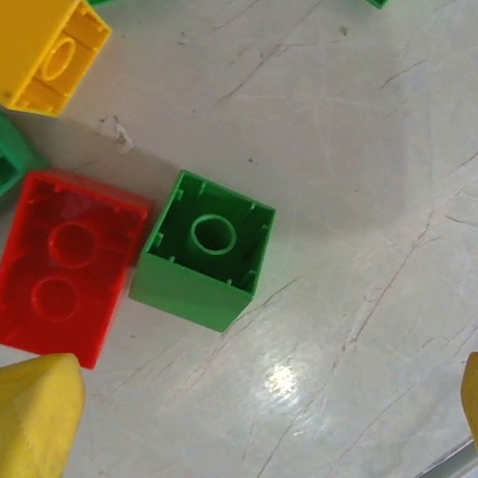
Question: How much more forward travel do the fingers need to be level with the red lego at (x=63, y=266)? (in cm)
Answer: 3.1 cm.

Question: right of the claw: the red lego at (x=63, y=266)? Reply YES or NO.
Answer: NO

